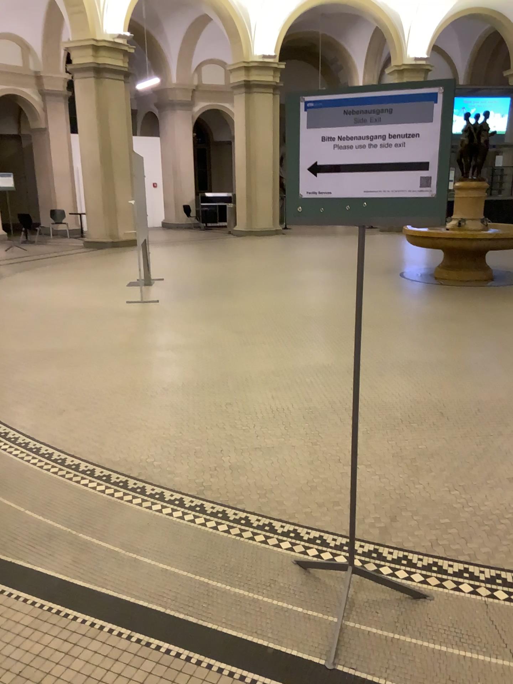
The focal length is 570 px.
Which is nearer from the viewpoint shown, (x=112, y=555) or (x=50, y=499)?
(x=112, y=555)

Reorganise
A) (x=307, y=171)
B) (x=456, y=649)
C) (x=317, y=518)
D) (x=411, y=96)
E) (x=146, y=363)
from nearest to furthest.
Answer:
(x=411, y=96) < (x=307, y=171) < (x=456, y=649) < (x=317, y=518) < (x=146, y=363)

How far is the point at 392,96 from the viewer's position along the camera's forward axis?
1651 millimetres

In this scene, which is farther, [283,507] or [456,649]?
[283,507]

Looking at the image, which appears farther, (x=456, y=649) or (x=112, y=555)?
(x=112, y=555)

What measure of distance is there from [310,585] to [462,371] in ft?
9.61

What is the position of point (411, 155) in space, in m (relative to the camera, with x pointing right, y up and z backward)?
(0.46, 0.52, -1.66)

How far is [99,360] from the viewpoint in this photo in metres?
4.98

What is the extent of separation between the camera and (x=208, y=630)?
2010mm

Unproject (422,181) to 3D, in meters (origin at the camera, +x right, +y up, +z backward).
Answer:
(0.49, 0.45, -1.67)

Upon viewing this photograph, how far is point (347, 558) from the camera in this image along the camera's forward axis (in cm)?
229

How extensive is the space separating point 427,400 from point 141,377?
222 cm

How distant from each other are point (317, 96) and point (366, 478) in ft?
6.61

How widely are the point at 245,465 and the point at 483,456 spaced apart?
4.48 feet

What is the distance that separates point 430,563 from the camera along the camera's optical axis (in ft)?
7.69

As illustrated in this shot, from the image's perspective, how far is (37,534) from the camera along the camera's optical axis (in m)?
2.59

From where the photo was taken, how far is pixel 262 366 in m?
4.78

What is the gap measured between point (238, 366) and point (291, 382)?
22.2 inches

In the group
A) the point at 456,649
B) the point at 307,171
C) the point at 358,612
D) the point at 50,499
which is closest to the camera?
the point at 307,171

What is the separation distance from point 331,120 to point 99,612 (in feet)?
6.21

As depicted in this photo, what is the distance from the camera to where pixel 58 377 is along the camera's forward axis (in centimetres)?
464

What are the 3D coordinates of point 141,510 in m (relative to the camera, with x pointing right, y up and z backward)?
(-0.55, -0.86, -2.77)

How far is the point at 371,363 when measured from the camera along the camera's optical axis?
487 centimetres
